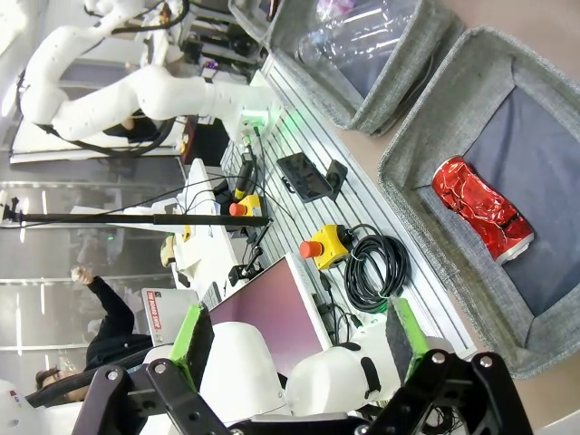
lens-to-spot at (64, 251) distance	256.3 cm
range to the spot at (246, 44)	216.8 cm
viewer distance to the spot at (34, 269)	229.1 cm
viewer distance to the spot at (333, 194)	76.1 cm
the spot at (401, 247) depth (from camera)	60.9 cm
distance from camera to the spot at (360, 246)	67.5 cm
